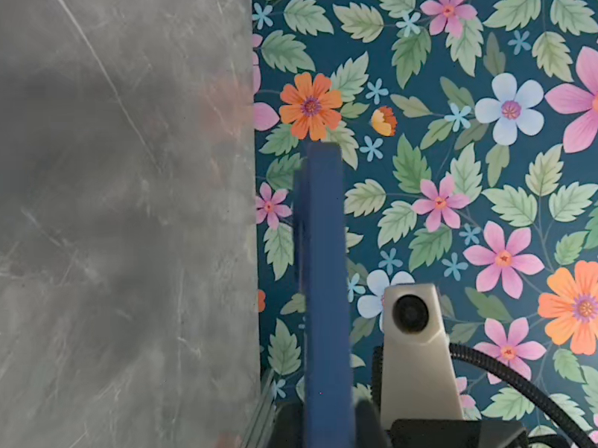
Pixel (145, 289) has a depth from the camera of 36.4 centimetres.
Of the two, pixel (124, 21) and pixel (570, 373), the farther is pixel (570, 373).
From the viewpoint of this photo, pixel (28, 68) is 23.1 centimetres away.
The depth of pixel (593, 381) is 67.9 centimetres.
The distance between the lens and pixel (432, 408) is 30.9 centimetres.
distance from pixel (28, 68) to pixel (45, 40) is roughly 2.0 centimetres
